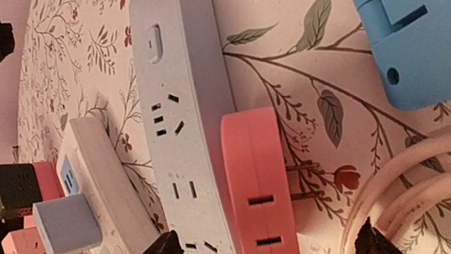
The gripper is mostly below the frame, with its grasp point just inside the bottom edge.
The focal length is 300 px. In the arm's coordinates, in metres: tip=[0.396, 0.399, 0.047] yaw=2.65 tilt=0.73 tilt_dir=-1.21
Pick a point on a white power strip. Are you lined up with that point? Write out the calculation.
White power strip: at (183, 82)
Going straight down, the gripper lands at: (315, 212)
Error right in the picture ≈ -0.047 m
Error up in the picture ≈ 0.059 m
Picture right, in the arm's axes = (cos(yaw), sin(yaw)) = (cos(2.65), sin(2.65)) = (-0.882, 0.472)
Picture up, in the arm's axes = (-sin(yaw), cos(yaw)) = (-0.472, -0.882)
Move = error right × picture right + error up × picture up = -0.047 × (-0.882, 0.472) + 0.059 × (-0.472, -0.882) = (0.014, -0.074) m
Target = tip + move = (0.396, 0.399) + (0.014, -0.074) = (0.410, 0.325) m
Length of the move = √(0.014² + (-0.074)²) = 0.075 m
Lined up (within 0.02 m)? 0.075 ≥ 0.02, so no
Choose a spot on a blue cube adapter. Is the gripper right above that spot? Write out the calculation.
Blue cube adapter: at (442, 6)
Going straight down, the gripper lands at: (315, 212)
Error right in the picture ≈ 0.055 m
Error up in the picture ≈ 0.074 m
Picture right, in the arm's axes = (cos(yaw), sin(yaw)) = (cos(2.65), sin(2.65)) = (-0.882, 0.472)
Picture up, in the arm's axes = (-sin(yaw), cos(yaw)) = (-0.472, -0.882)
Move = error right × picture right + error up × picture up = 0.055 × (-0.882, 0.472) + 0.074 × (-0.472, -0.882) = (-0.083, -0.039) m
Target = tip + move = (0.396, 0.399) + (-0.083, -0.039) = (0.313, 0.360) m
Length of the move = √((-0.083)² + (-0.039)²) = 0.092 m
Lined up (within 0.02 m)? 0.092 ≥ 0.02, so no
